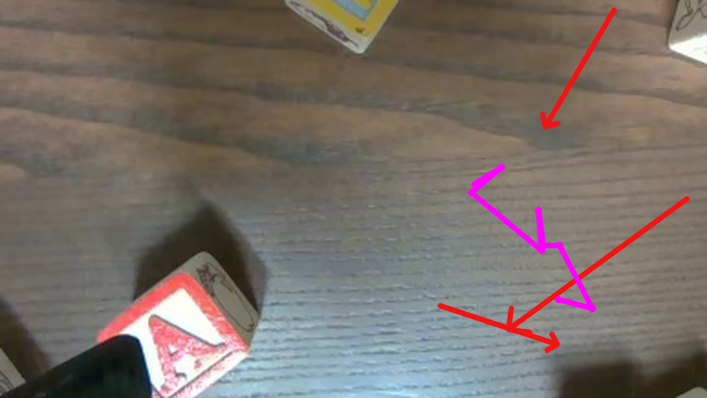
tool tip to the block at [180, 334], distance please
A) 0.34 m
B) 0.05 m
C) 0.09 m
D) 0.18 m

C) 0.09 m

